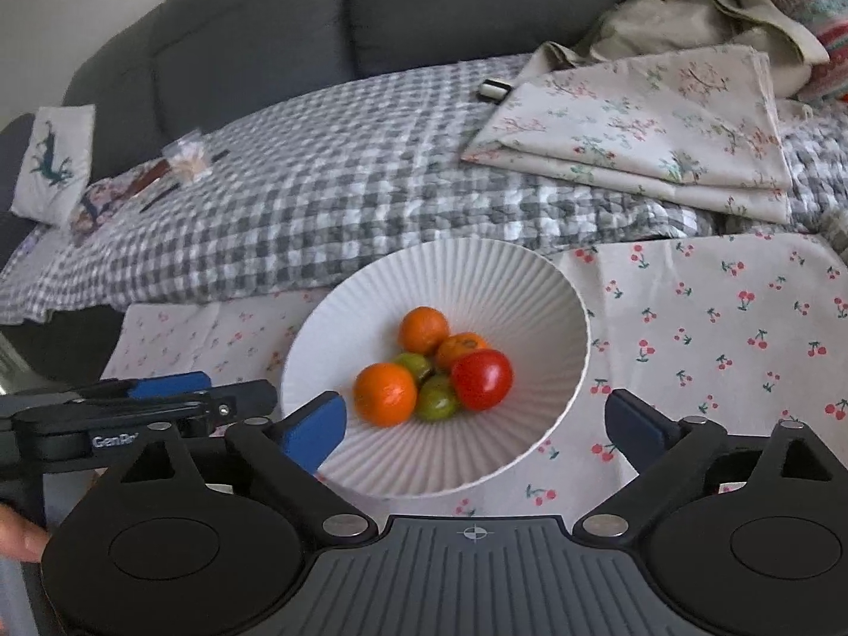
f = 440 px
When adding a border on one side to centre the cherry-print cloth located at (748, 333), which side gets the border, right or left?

right

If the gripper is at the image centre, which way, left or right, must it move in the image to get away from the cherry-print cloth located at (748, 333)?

left

